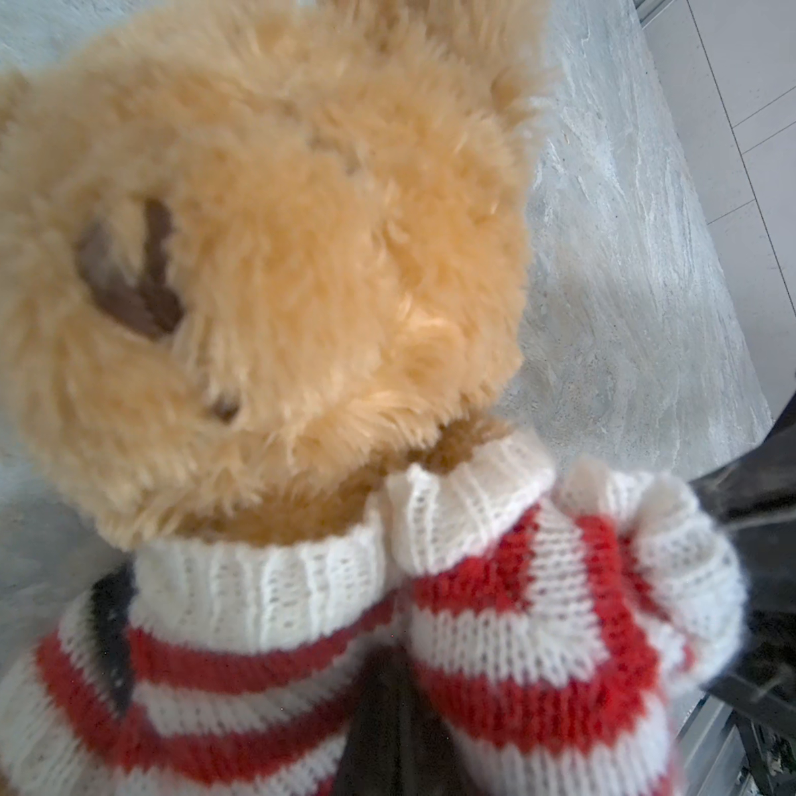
Input: Is the teddy bear at a distance of less than 2 in from the tips of the gripper fingers? True or false?
Output: False.
Input: Straight-line distance, gripper fingertips to the sweater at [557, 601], in inches?
Output: ~1.8 in.
